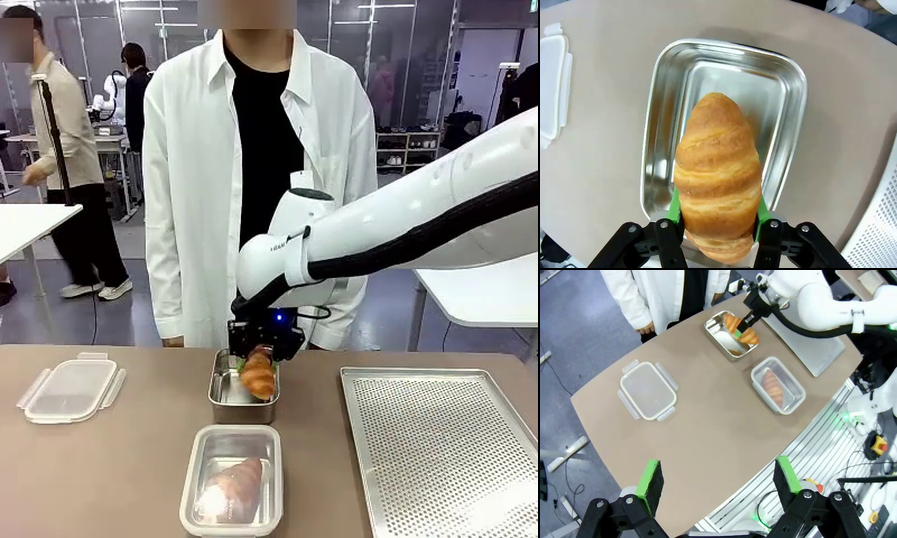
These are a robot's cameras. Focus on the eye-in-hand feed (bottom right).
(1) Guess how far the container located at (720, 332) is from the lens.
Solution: roughly 71.6 centimeters
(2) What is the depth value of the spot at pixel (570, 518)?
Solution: roughly 109.6 centimeters
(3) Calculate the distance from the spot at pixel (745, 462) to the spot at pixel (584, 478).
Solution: roughly 126.7 centimeters
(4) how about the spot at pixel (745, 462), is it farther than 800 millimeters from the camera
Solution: no
